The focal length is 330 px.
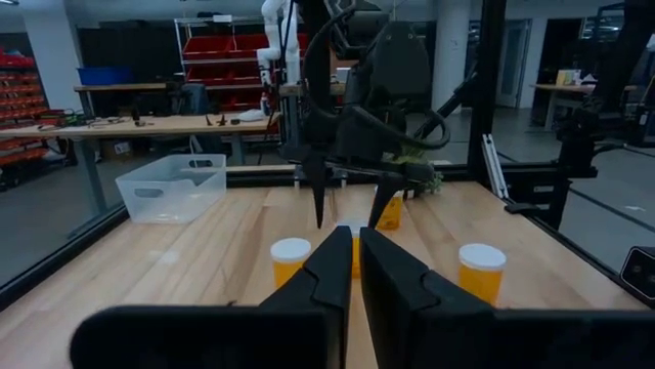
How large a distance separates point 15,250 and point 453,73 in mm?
4832

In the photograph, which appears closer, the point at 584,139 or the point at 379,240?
the point at 379,240

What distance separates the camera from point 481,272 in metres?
0.331

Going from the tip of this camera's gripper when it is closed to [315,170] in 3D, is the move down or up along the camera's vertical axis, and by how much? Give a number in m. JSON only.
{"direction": "up", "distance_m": 0.039}

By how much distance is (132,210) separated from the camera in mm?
591

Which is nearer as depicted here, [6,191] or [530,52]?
[6,191]

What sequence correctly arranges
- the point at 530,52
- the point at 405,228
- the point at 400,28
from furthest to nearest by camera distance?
the point at 530,52 → the point at 405,228 → the point at 400,28

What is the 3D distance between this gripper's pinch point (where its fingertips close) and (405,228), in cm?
45.6

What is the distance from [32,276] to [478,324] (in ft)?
1.863

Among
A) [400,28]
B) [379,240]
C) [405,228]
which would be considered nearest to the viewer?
[379,240]

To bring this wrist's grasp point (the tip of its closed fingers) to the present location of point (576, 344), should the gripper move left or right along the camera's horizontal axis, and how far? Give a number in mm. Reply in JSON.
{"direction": "right", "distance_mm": 17}

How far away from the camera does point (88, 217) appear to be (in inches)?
96.19

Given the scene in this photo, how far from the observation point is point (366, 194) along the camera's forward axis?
69.6 centimetres

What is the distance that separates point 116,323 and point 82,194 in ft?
11.960

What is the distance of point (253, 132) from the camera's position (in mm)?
1948

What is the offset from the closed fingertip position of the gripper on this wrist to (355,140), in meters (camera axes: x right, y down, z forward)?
(0.017, -0.068, 0.247)

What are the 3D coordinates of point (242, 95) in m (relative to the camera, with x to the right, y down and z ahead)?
(-0.944, -0.975, 3.541)

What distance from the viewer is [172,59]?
145.16 inches

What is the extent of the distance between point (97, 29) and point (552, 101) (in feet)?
17.668

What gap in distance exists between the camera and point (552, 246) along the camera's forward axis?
1.568ft

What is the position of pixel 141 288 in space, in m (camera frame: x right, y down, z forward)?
(-0.237, 0.127, 0.413)

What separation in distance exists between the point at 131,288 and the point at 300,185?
0.410 metres

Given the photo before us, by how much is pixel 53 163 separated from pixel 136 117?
6.861 ft

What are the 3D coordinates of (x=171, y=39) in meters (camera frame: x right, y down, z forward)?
(-1.760, -1.633, 3.641)

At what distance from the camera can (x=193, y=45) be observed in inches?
138.10

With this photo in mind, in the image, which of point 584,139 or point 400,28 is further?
point 584,139

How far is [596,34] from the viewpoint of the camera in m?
4.190
